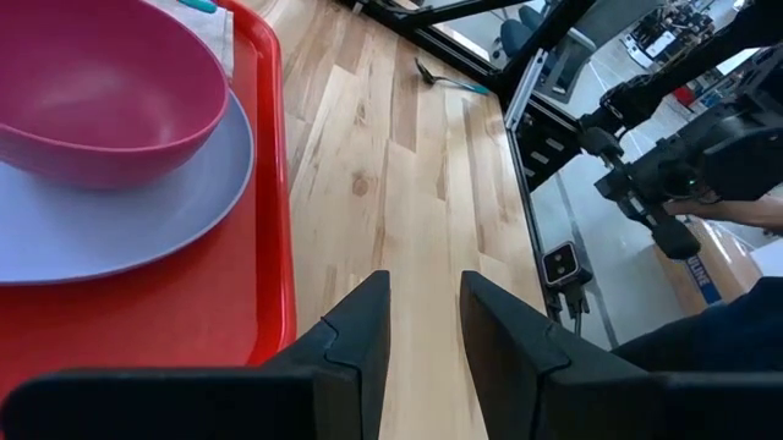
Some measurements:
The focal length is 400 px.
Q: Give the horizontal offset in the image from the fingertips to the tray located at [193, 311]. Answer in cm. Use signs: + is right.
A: -14.4
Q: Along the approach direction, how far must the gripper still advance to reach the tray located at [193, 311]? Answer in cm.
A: 13.0
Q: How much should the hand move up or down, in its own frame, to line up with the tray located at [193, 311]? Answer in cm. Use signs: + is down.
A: 8.9
